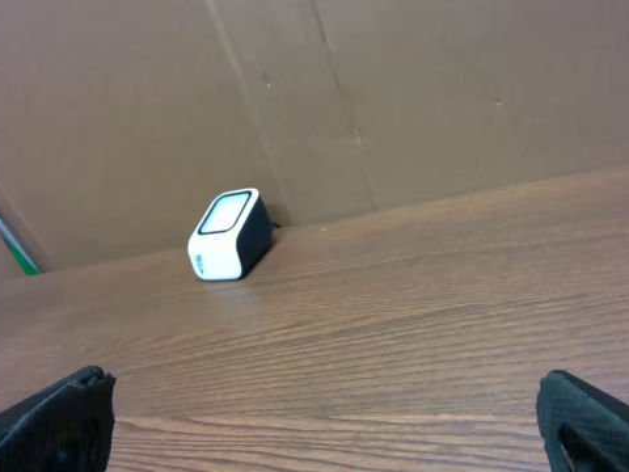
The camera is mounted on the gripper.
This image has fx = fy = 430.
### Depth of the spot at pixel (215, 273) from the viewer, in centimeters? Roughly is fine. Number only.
60

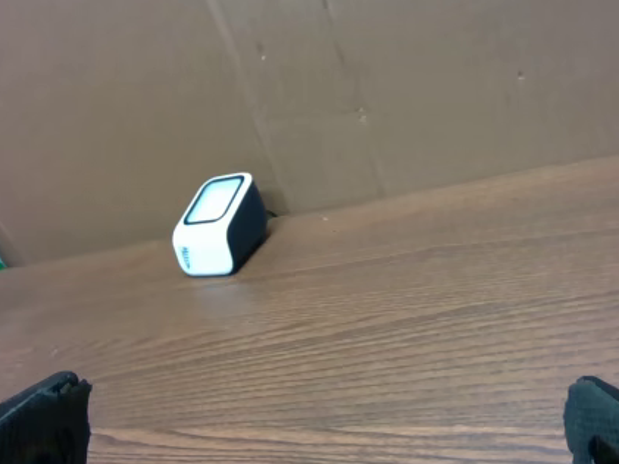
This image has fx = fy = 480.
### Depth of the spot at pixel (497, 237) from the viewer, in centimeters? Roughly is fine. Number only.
47

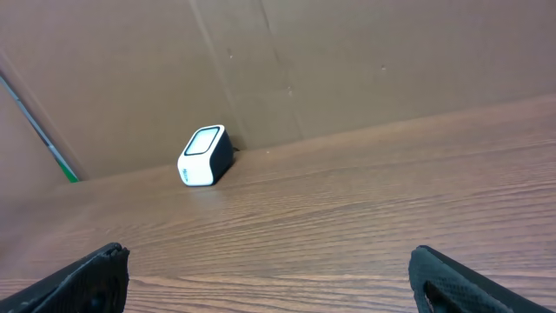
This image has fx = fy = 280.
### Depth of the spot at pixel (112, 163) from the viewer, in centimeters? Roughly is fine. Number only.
91

